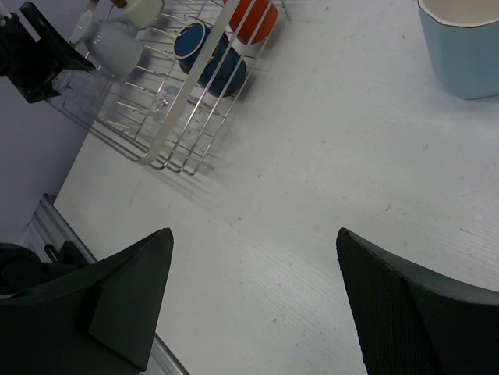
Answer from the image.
- How far should the end effector advance along its axis to be level with the orange mug at column 257, row 12? A rough figure will do. Say it as you would aloud.
- Thirty-three centimetres.
- Along the gripper's pointing direction, how far is the fingertip plane from the navy mug at column 191, row 39? A rough figure will do. Say it as you would aloud.
- Twenty-eight centimetres.
- Please report the distance between the fingertips and the grey-blue cup at column 460, row 27. A rough figure will do. Say it as you would aloud.
- Eighteen centimetres.
- From the jaws, how far left or right is the navy mug at column 191, row 39? A rough figure will do. Say it as you would aloud.
- Left seven centimetres.
